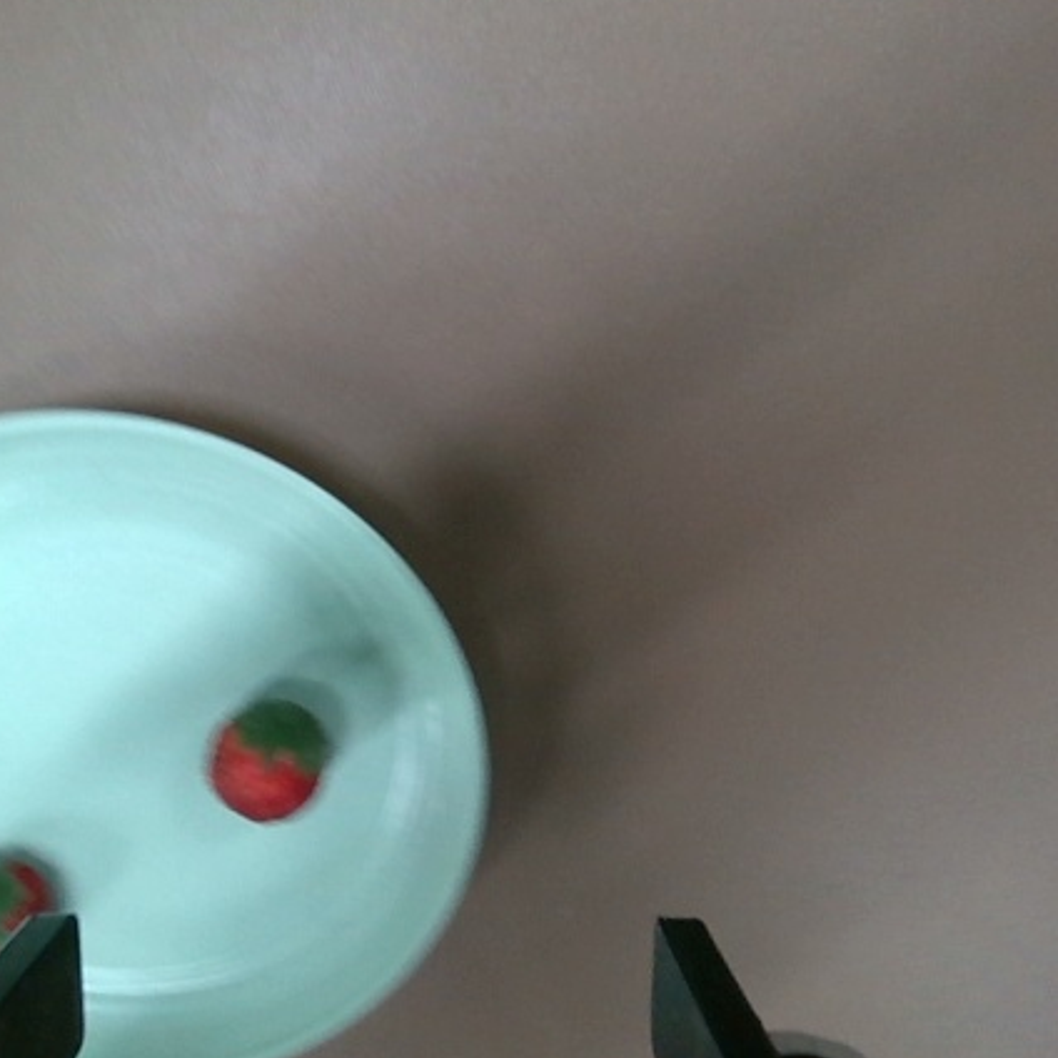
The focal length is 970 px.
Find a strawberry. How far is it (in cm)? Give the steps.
Pixel: (270, 749)
Endpoints: (234, 810), (303, 706)
Size in the image = sqrt((303 - 234)^2 + (810 - 706)^2) = 125 px
Physical size: about 3.3 cm
Distance from the camera = focal length * physical size / size in the image = 970 * 3.3 / 125 = 25.6 cm
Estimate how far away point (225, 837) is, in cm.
28.2
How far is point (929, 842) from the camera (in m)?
0.306
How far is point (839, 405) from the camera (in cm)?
26.1
